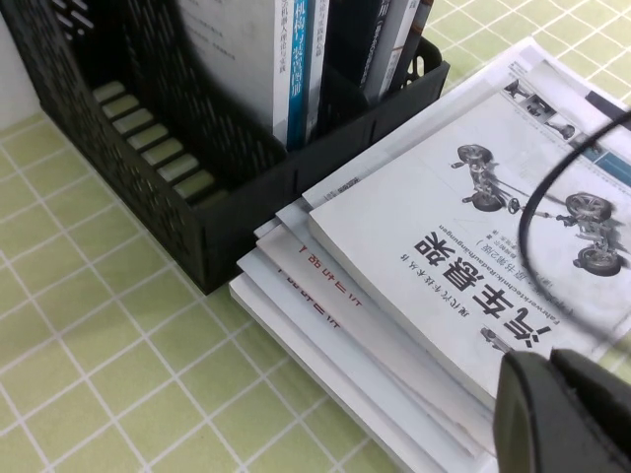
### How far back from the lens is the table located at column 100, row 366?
43.2cm

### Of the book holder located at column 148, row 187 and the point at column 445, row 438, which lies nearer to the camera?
the point at column 445, row 438

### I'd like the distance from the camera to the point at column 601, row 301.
39.8cm

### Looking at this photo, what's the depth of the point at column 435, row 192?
44.9cm

